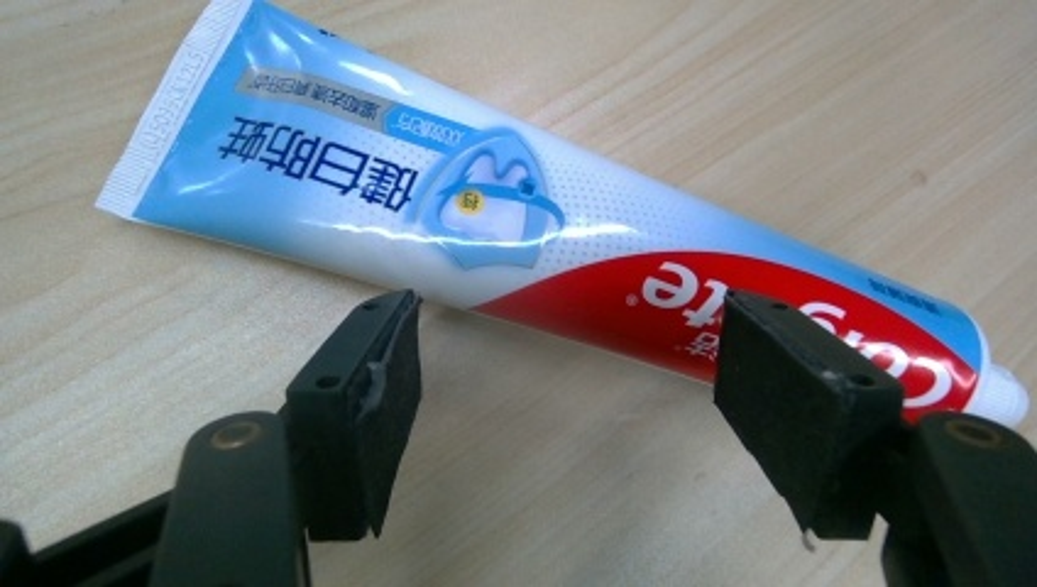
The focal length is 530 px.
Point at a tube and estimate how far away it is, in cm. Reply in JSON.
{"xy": [527, 245], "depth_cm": 11.0}
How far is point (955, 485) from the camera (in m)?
0.056
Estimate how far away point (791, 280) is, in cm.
11.4
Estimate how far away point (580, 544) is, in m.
0.129
